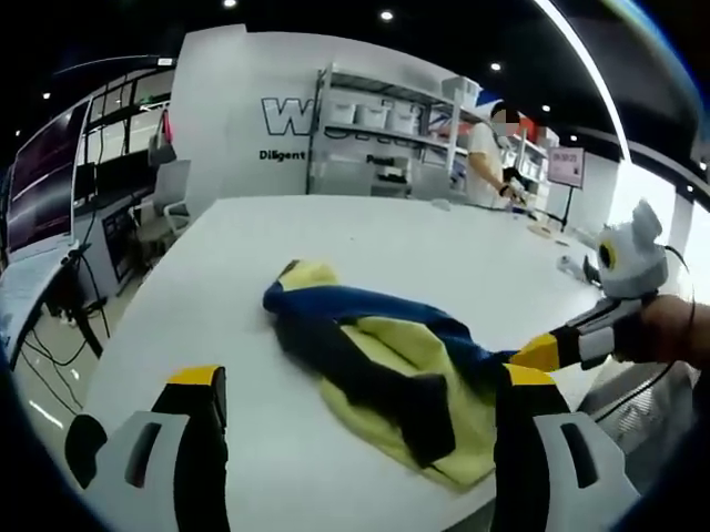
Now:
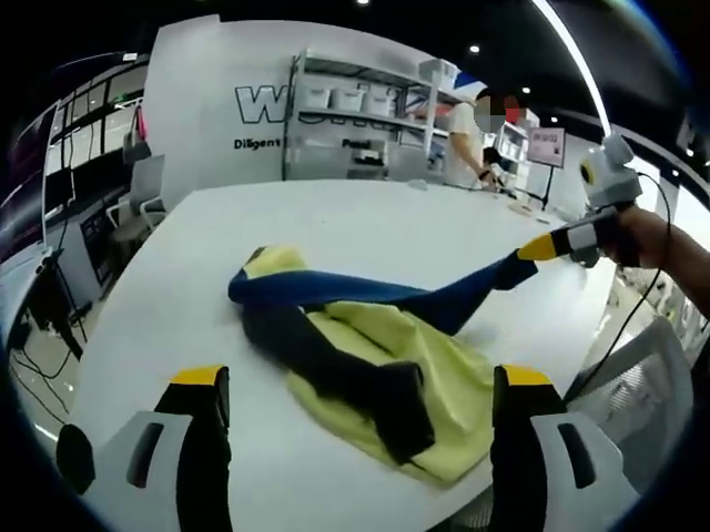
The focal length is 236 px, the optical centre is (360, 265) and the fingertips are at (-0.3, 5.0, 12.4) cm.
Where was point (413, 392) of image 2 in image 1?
[439, 403]
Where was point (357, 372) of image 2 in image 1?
[389, 382]
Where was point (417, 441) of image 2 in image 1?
[439, 447]
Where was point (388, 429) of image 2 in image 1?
[413, 435]
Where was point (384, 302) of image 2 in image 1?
[412, 319]
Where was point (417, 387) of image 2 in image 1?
[443, 398]
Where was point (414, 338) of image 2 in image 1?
[439, 353]
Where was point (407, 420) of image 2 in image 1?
[431, 428]
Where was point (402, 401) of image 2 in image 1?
[427, 411]
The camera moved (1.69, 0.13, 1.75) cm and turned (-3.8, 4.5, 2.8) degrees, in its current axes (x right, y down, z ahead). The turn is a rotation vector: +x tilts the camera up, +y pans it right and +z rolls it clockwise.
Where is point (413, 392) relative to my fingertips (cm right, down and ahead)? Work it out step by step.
Match in image 1: (439, 403)
Lens distortion: too large to triangulate
Depth by eye ~ 16.4 cm
Right of the camera ~ 4.2 cm
Down from the camera ~ 10.1 cm
Offset = (right, down, depth) - fingertips = (4.2, 10.1, 16.4) - (-0.3, 5.0, 12.4) = (4.5, 5.1, 4.0) cm
Between the fingers? no
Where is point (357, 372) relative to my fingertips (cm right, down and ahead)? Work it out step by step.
Match in image 1: (389, 382)
Lens distortion: too large to triangulate
Depth by eye ~ 17.7 cm
Right of the camera ~ -0.2 cm
Down from the camera ~ 8.7 cm
Offset = (right, down, depth) - fingertips = (-0.2, 8.7, 17.7) - (-0.3, 5.0, 12.4) = (0.1, 3.7, 5.3) cm
Between the fingers? no
